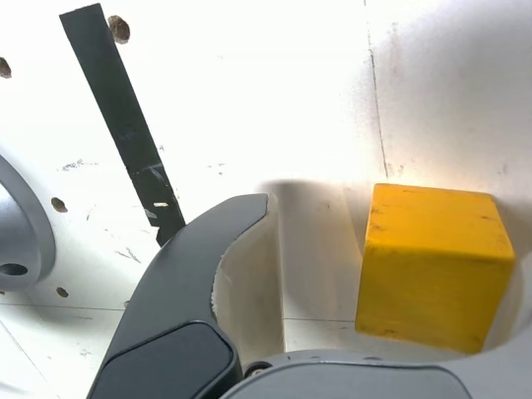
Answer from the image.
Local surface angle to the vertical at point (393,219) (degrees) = 2
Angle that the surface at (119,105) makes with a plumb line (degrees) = 90
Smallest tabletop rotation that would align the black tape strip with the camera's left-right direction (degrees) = 75
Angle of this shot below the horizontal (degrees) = 57
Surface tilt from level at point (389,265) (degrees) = 2
